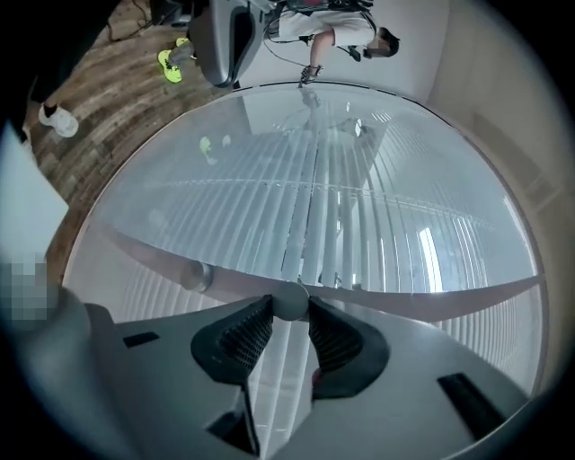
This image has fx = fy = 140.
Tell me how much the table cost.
Can't tell from the photo
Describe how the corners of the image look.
Dark, with a fisheye-style vignette
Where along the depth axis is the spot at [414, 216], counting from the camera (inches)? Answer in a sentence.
The spot at [414, 216] has a depth from the camera of 6.2 inches.
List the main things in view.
Gripper, glossy white table, people, wooden floor
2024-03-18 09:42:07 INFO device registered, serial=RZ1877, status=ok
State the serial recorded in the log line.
The serial in the log line is RZ1877.
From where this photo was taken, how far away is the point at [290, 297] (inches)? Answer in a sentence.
The depth of the point at [290, 297] is 4.3 inches.
